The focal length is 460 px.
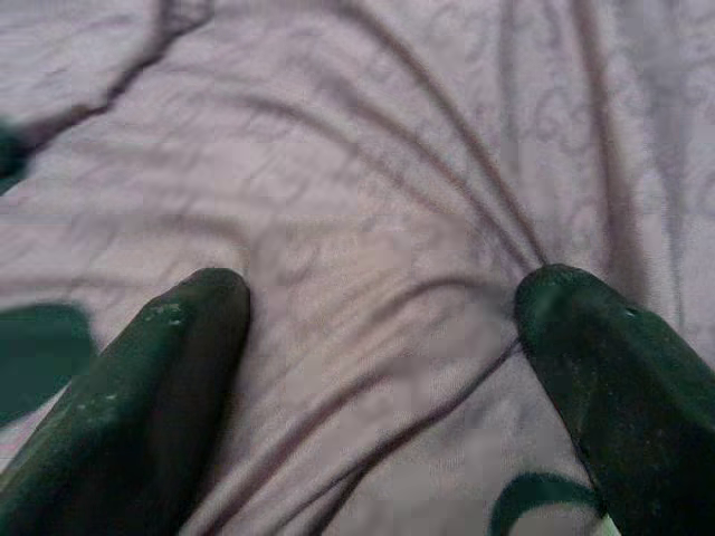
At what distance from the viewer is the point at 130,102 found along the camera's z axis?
0.431 feet

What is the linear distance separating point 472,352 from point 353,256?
3.2 cm

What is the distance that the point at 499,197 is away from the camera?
108 millimetres

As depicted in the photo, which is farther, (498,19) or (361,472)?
(498,19)

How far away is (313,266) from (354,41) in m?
0.070

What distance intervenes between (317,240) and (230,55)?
7.1 cm

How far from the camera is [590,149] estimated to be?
110mm

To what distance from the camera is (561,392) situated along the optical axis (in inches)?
3.16

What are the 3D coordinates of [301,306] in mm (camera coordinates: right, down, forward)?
(-12, 8, 95)

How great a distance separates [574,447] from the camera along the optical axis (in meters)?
0.079

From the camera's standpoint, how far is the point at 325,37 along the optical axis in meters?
0.129

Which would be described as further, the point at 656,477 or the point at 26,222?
the point at 26,222

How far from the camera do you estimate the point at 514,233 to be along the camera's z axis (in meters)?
0.104

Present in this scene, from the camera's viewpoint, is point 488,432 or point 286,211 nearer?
point 488,432

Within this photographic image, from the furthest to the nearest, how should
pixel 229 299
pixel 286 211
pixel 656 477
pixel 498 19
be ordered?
pixel 498 19
pixel 286 211
pixel 229 299
pixel 656 477

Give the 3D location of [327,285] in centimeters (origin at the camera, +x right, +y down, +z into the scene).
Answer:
(-0.7, 0.3, 9.6)

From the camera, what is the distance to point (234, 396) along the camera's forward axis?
86 mm

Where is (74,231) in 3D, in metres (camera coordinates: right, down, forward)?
(-0.069, -0.009, 0.109)

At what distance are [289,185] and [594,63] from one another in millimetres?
89

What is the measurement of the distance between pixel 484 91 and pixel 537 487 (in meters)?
0.094

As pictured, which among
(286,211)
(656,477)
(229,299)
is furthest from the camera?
(286,211)

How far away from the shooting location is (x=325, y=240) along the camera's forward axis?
102mm
